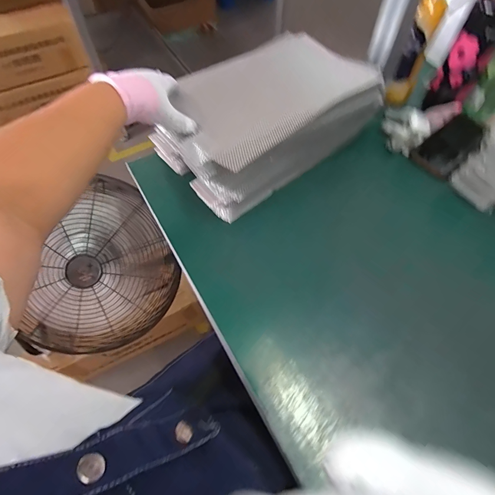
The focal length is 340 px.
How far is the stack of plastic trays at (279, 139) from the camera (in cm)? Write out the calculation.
Opposite edges: (192, 188), (373, 65)
Actual size ≈ 38.0 cm
Size in pixels = √((373 - 192)² + (188 - 65)²) = 219 px
Depth = focal length · actual size / size in pixels = 340 · 38.0 / 219 = 59.0 cm
